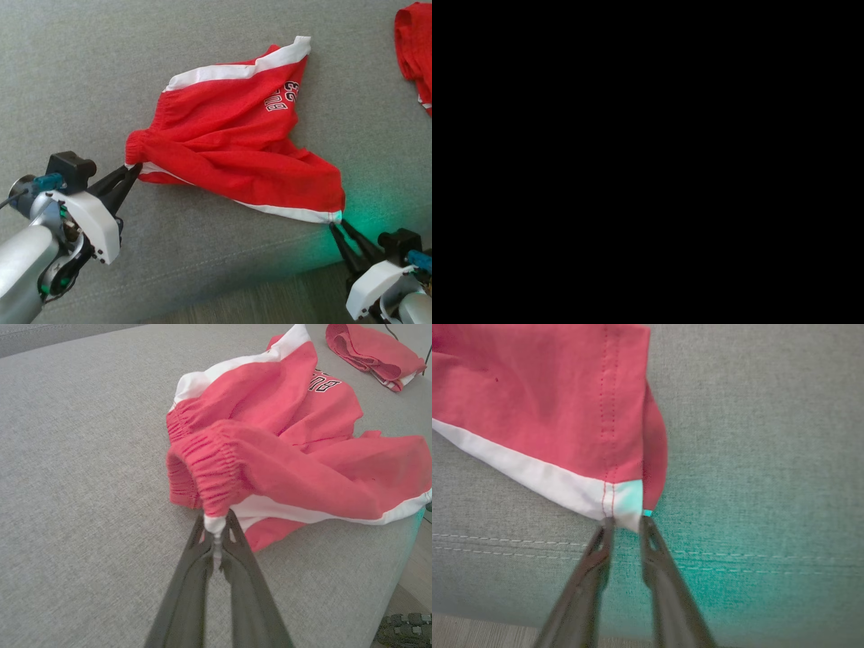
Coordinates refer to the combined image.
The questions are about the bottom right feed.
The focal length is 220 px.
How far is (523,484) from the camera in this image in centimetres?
11.9

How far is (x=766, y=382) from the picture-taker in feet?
0.463

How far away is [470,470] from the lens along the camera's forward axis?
12.6 cm

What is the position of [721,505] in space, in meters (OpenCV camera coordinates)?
(0.037, 0.010, 0.121)

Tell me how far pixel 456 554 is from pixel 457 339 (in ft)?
0.424

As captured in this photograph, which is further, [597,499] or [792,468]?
[792,468]

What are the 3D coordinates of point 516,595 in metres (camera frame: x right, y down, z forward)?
(-0.077, 0.065, 0.124)

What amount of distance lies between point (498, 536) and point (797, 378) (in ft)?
0.643

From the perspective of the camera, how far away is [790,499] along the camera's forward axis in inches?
4.75

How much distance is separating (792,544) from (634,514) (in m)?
0.081

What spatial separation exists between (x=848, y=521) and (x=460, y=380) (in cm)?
22.4

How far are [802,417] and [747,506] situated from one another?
62 millimetres

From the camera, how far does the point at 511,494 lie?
12.1 cm

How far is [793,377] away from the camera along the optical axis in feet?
0.453

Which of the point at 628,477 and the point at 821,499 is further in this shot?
the point at 821,499

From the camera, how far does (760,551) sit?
0.119m

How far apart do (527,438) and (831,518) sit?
0.163m

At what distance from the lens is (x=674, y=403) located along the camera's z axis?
137 mm

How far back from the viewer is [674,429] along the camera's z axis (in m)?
0.132

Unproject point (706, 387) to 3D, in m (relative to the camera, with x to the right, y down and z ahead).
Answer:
(0.035, -0.060, 0.141)
